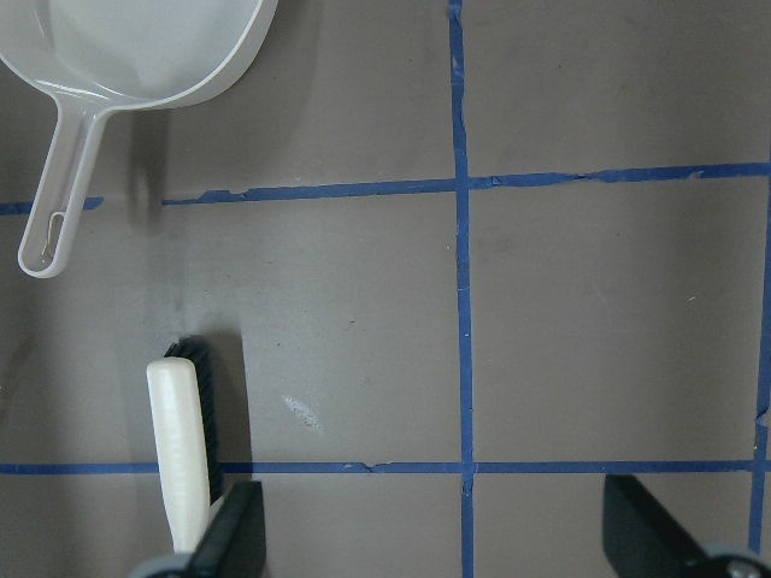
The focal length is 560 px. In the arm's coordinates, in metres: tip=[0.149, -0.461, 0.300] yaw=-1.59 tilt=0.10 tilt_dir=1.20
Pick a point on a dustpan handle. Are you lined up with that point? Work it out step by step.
Dustpan handle: pixel (57, 207)
Where the gripper would land: (437, 329)
Gap right in the picture ≈ -0.270 m
Gap up in the picture ≈ 0.103 m
Picture right, in the arm's axes = (cos(yaw), sin(yaw)) = (cos(-1.59), sin(-1.59)) = (-0.019, -1.000)
Picture up, in the arm's axes = (-sin(yaw), cos(yaw)) = (1.000, -0.019)
Move = gap right · picture right + gap up · picture up = -0.270 · (-0.019, -1.000) + 0.103 · (1.000, -0.019) = (0.108, 0.268) m
Goal = tip + move = (0.149, -0.461) + (0.108, 0.268) = (0.257, -0.193) m
Length of the move = √(0.108² + 0.268²) = 0.289 m
Lined up (within 0.02 m)? 0.289 ≥ 0.02, so no
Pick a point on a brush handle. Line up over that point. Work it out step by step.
Brush handle: pixel (172, 384)
Where the gripper would land: (437, 329)
Gap right in the picture ≈ -0.205 m
Gap up in the picture ≈ -0.035 m
Picture right, in the arm's axes = (cos(yaw), sin(yaw)) = (cos(-1.59), sin(-1.59)) = (-0.019, -1.000)
Picture up, in the arm's axes = (-sin(yaw), cos(yaw)) = (1.000, -0.019)
Move = gap right · picture right + gap up · picture up = -0.205 · (-0.019, -1.000) + (-0.035) · (1.000, -0.019) = (-0.031, 0.206) m
Goal = tip + move = (0.149, -0.461) + (-0.031, 0.206) = (0.118, -0.255) m
Length of the move = √((-0.031)² + 0.206²) = 0.208 m
Lined up to begin with (within 0.02 m)? 0.208 ≥ 0.02, so no
